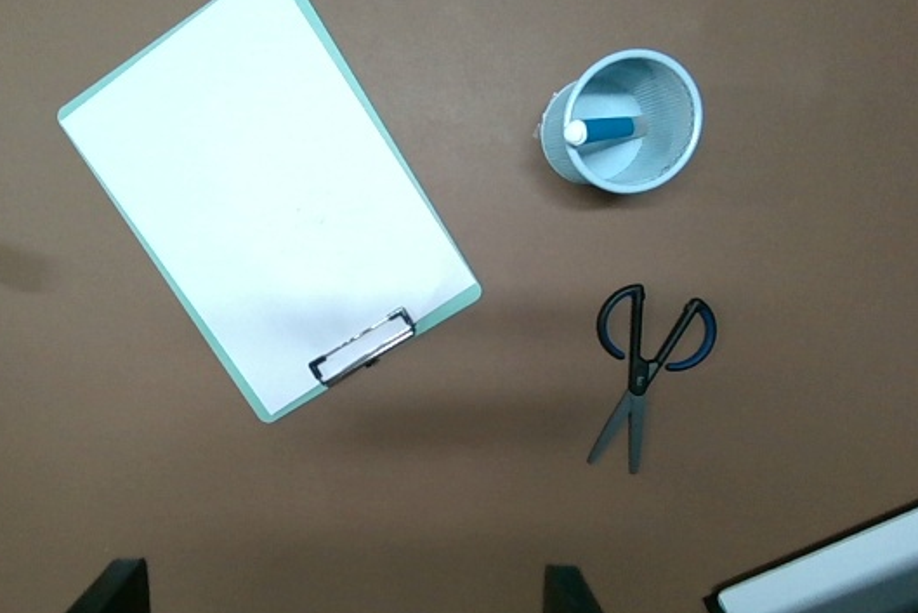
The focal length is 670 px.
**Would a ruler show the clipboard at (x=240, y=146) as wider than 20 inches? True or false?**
false

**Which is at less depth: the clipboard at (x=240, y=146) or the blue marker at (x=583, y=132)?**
The blue marker is nearer.

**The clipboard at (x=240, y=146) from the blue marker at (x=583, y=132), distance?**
Just about 0.274 metres.

